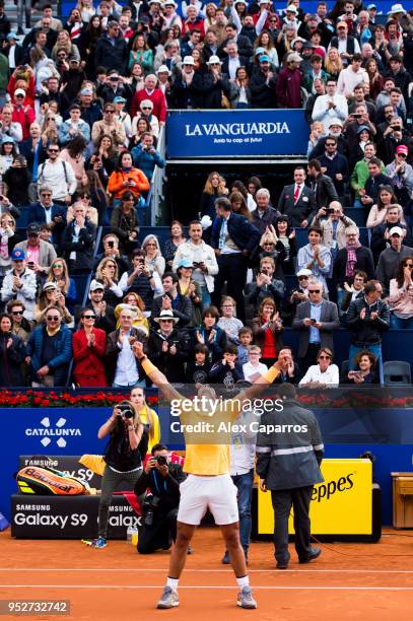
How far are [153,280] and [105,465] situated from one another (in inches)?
158

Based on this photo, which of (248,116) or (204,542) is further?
(248,116)

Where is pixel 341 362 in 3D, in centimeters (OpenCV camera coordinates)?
(194, 75, 1934)

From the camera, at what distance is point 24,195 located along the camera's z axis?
2289 cm

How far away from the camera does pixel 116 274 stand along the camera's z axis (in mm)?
19969

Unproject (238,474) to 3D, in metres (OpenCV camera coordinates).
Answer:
(0.35, 1.76, 14.41)

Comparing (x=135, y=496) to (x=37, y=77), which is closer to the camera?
(x=135, y=496)

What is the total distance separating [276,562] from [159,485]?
66.3 inches

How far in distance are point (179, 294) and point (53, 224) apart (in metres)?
2.83

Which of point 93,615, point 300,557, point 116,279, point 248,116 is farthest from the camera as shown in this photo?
point 248,116

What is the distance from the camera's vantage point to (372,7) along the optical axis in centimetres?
2764

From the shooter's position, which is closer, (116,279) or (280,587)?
(280,587)

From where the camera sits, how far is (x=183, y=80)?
25672 millimetres

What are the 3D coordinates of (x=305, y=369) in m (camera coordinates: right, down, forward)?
(1.40, 0.84, 18.98)

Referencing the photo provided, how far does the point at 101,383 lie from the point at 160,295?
1.73 metres

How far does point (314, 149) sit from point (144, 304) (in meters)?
4.98

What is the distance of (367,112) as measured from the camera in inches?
926

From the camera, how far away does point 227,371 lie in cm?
1808

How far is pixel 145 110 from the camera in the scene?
78.3 feet

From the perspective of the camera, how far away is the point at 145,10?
92.3 feet

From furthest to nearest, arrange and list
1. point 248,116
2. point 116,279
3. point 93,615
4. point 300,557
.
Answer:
point 248,116 → point 116,279 → point 300,557 → point 93,615

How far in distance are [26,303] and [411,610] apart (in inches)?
370

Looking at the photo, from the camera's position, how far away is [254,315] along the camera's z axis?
20312 mm
